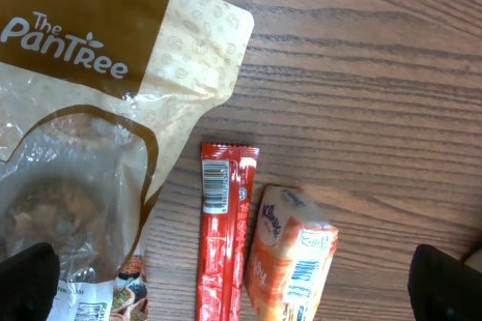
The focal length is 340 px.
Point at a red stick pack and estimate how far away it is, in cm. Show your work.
Location: (227, 159)
Opposite edges: (201, 236), (245, 237)
Span in pixels = √((245 − 201)² + (237 − 236)²) = 44 px
Physical span ≈ 2.7 cm
Distance = focal length × physical span ÷ span in pixels = 340 × 2.7 ÷ 44 = 20.9 cm
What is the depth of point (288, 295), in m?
0.179
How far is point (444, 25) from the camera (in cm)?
21.4
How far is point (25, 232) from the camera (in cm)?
16.5
